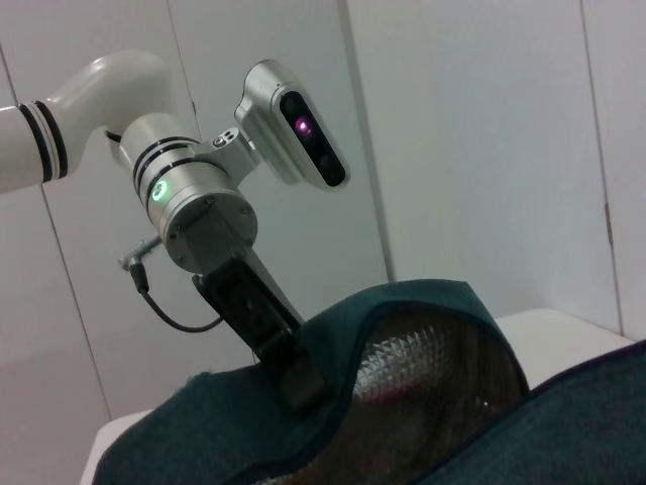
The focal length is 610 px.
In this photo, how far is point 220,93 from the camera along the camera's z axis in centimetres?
143.2

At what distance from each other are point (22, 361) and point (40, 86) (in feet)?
2.113

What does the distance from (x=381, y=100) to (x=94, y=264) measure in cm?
77.4

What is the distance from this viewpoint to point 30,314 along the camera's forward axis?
145.5 cm

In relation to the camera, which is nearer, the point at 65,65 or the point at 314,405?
the point at 314,405

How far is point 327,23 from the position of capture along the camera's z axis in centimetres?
142.7

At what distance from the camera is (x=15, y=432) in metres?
1.497

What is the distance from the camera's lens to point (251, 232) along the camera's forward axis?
42.7 centimetres

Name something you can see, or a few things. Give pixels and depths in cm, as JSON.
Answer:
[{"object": "pale panelled wall", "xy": [474, 141], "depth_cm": 88.9}]

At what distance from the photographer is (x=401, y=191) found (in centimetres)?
126.8

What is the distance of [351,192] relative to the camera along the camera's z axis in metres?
1.503

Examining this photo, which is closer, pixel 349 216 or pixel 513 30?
pixel 513 30

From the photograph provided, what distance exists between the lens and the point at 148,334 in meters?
1.505

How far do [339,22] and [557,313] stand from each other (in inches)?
36.70

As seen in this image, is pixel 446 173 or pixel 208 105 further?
pixel 208 105

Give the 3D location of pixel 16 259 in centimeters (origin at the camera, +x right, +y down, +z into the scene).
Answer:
(-72.6, 3.4, 143.2)

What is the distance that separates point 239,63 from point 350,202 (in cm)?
41.9

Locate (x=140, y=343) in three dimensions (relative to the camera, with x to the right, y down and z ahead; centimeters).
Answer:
(-46.3, 24.1, 150.5)
